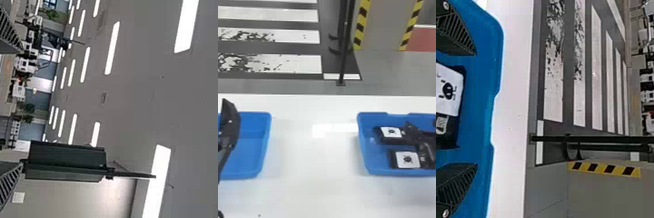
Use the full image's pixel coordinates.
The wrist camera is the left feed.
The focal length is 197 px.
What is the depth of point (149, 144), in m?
2.617
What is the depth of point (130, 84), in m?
3.385
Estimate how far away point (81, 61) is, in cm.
711.7
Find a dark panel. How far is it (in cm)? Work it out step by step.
Pixel: (65, 161)
Opposite edges: (87, 181), (89, 145)
Apparent span = √((89 - 87)² + (181 - 145)²) = 36 px
Physical span ≈ 32.2 cm
Depth = focal length · physical span / apparent span = 197 · 32.2 / 36 = 176.2 cm
